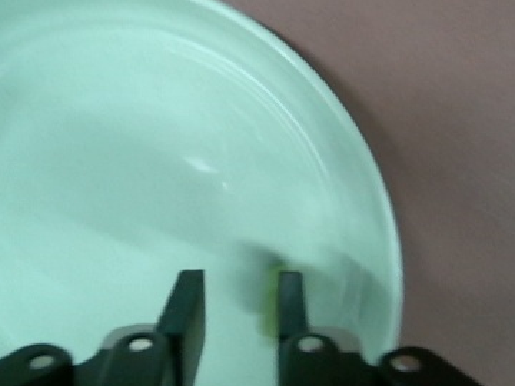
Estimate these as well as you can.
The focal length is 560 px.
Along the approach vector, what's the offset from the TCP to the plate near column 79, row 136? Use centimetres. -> 4 cm.
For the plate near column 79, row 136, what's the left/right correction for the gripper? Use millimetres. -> Left 59 mm.
